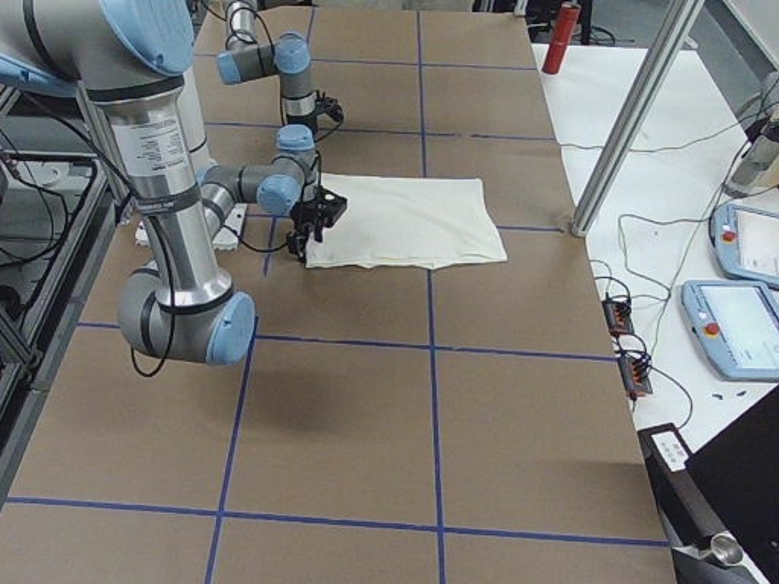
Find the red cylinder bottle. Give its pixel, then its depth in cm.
(566, 23), 194.7 cm
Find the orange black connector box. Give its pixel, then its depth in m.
(616, 312), 1.380 m
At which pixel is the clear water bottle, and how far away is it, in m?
(756, 157), 1.619 m
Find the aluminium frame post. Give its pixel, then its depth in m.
(677, 26), 1.019 m
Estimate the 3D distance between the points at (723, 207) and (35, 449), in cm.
189.6
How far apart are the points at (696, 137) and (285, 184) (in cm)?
155.9
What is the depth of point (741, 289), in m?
1.450
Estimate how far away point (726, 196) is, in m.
1.688
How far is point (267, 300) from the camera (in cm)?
131.3
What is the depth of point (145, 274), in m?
0.931
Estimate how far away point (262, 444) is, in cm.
110.3
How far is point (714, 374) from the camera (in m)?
1.318
